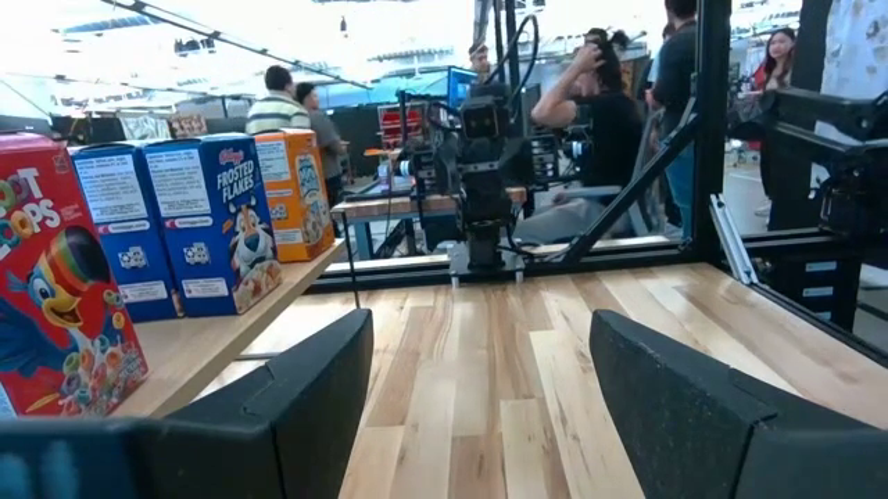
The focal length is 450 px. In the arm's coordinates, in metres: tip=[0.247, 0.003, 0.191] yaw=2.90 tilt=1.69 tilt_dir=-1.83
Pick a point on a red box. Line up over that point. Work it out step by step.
Red box: pixel (72, 359)
Spot straight below the gripper: below the image
Offset right in the image ≈ -0.176 m
Offset up in the image ≈ 0.075 m
Image right, in the arm's axes = (cos(yaw), sin(yaw)) = (cos(2.90), sin(2.90)) = (-0.971, 0.239)
Image up, in the arm's axes = (-sin(yaw), cos(yaw)) = (-0.239, -0.971)
Move = offset right × image right + offset up × image up = -0.176 × (-0.971, 0.239) + 0.075 × (-0.239, -0.971) = (0.153, -0.115) m
Goal = tip + move = (0.247, 0.003) + (0.153, -0.115) = (0.400, -0.112) m
Length of the move = √(0.153² + (-0.115)²) = 0.191 m
Lined up already (within 0.02 m)? 0.191 ≥ 0.02, so no
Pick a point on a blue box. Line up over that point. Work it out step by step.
Blue box: pixel (204, 172)
Spot straight below the gripper: below the image
Offset right in the image ≈ -0.162 m
Offset up in the image ≈ 0.191 m
Image right, in the arm's axes = (cos(yaw), sin(yaw)) = (cos(2.90), sin(2.90)) = (-0.971, 0.239)
Image up, in the arm's axes = (-sin(yaw), cos(yaw)) = (-0.239, -0.971)
Move = offset right × image right + offset up × image up = -0.162 × (-0.971, 0.239) + 0.191 × (-0.239, -0.971) = (0.112, -0.224) m
Goal = tip + move = (0.247, 0.003) + (0.112, -0.224) = (0.359, -0.221) m
Length of the move = √(0.112² + (-0.224)²) = 0.250 m
Lined up already (within 0.02 m)? 0.250 ≥ 0.02, so no
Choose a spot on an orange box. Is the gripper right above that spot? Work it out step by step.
Orange box: pixel (285, 146)
Spot straight below the gripper: below the image
Offset right in the image ≈ -0.141 m
Offset up in the image ≈ 0.287 m
Image right, in the arm's axes = (cos(yaw), sin(yaw)) = (cos(2.90), sin(2.90)) = (-0.971, 0.239)
Image up, in the arm's axes = (-sin(yaw), cos(yaw)) = (-0.239, -0.971)
Move = offset right × image right + offset up × image up = -0.141 × (-0.971, 0.239) + 0.287 × (-0.239, -0.971) = (0.068, -0.312) m
Goal = tip + move = (0.247, 0.003) + (0.068, -0.312) = (0.315, -0.309) m
Length of the move = √(0.068² + (-0.312)²) = 0.319 m
Lined up (within 0.02 m)? 0.319 ≥ 0.02, so no
